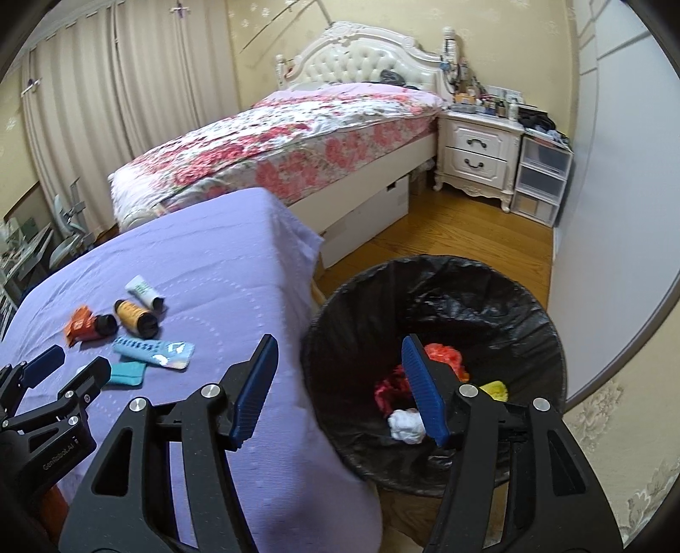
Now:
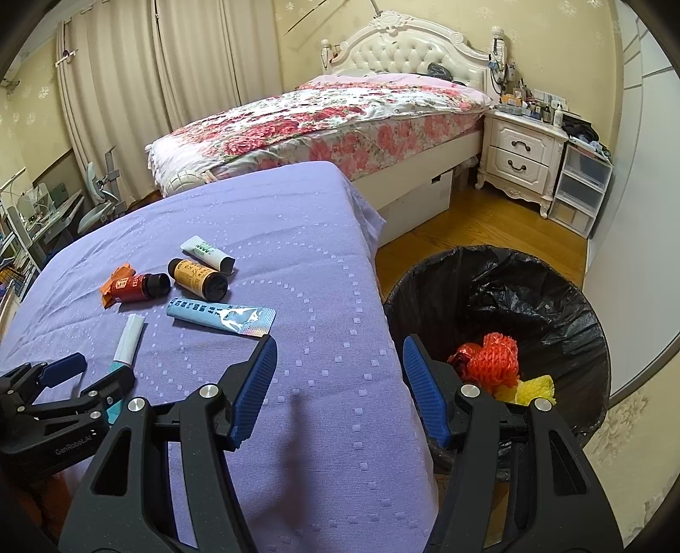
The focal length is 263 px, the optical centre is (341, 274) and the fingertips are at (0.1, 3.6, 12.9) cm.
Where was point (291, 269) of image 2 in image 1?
[209, 304]
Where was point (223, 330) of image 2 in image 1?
[154, 364]
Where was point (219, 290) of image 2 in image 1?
[151, 328]
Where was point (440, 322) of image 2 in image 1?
[380, 336]
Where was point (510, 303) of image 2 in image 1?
[450, 311]
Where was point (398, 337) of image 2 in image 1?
[327, 356]
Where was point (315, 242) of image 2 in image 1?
[230, 276]
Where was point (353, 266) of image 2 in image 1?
[260, 297]
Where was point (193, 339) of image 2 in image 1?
[133, 373]
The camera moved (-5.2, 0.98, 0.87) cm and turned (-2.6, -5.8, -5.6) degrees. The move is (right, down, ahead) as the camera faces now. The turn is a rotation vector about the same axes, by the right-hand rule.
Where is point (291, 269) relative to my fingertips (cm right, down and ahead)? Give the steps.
Match in image 1: (209, 304)
Lens distortion: too large to triangulate
Depth by eye: about 19.7 cm
Right of the camera = (x - centre x) * depth / focal length = (291 - 341) * 19.7 / 263 = -3.7 cm
Down from the camera = (y - centre y) * depth / focal length = (269 - 274) * 19.7 / 263 = -0.4 cm
From the fingertips = (right, down, depth) - fingertips = (-3.7, -0.4, 19.7) - (0.1, 3.6, 12.9) = (-3.8, -4.0, 6.8) cm
Between the fingers? no
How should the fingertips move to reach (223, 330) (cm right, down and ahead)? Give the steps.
Match in image 1: (154, 364)
Lens distortion: too large to triangulate
Depth by eye: about 16.2 cm
Right of the camera: about -7.9 cm
Down from the camera: about 3.8 cm
From the fingertips = (right, down, depth) - fingertips = (-7.9, 3.8, 16.2) - (0.1, 3.6, 12.9) = (-8.0, 0.2, 3.3) cm
Between the fingers? no
